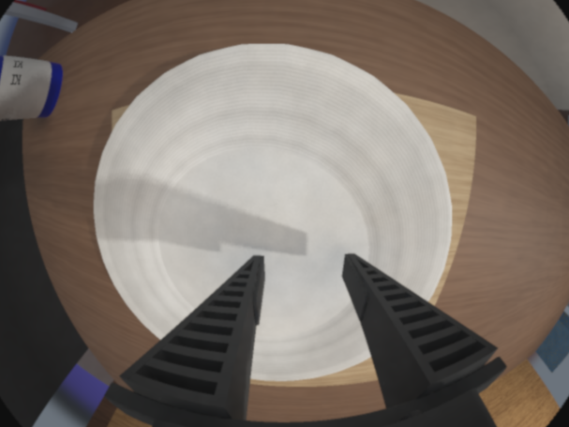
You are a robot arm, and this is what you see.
Measured from the camera, point (468, 140) is 0.098 m away.
The plate at (272, 191) has a depth from the camera of 0.111 m.
Between point (97, 337) and point (52, 252), the one more in the foreground is point (52, 252).
The distance from the camera to point (435, 107) is 0.094 m.
The depth of point (367, 148) is 0.095 m.
Point (232, 16) is at a depth of 0.083 m.
Going straight from point (52, 252) to the plate at (272, 191) covers 0.298 m.
